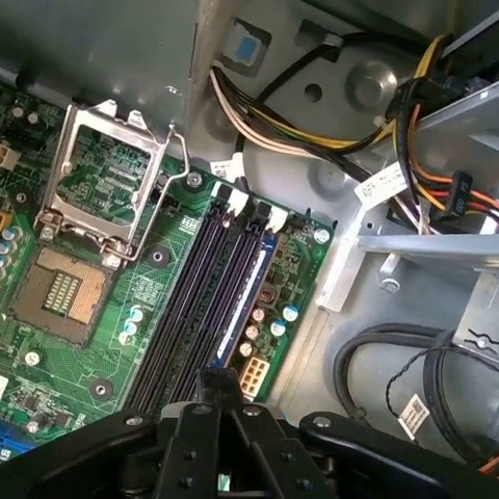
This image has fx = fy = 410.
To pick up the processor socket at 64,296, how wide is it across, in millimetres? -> 40 millimetres
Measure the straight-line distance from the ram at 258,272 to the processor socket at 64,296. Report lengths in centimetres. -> 9.8 centimetres
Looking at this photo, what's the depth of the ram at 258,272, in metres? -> 0.196 metres
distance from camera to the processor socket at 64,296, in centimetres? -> 20.9 centimetres
